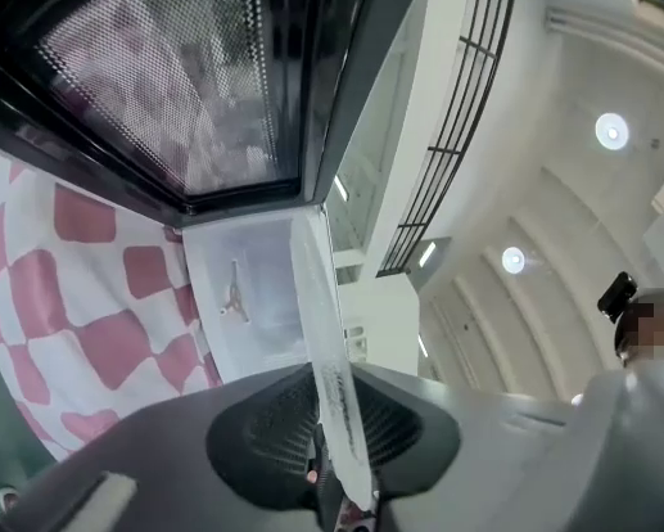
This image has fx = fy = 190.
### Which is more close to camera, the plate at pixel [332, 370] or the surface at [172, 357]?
The plate at pixel [332, 370].

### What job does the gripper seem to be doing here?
Moving a glass plate into or out of a microwave

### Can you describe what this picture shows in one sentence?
A gripper holds a clear, plate-like piece edge-on by an open microwave on a red-and-white checked cloth, in a large white hall with round ceiling lights and a person at the right edge.

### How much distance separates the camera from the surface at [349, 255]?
357.7 centimetres.

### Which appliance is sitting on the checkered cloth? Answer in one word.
Microwave

